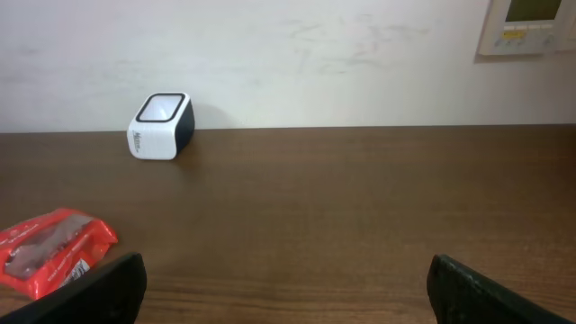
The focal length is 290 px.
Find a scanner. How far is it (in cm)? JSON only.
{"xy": [161, 125], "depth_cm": 50.5}
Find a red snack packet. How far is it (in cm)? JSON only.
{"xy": [52, 250], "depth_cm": 28.7}
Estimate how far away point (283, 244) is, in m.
0.336
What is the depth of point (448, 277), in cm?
8.3
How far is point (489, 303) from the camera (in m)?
0.067
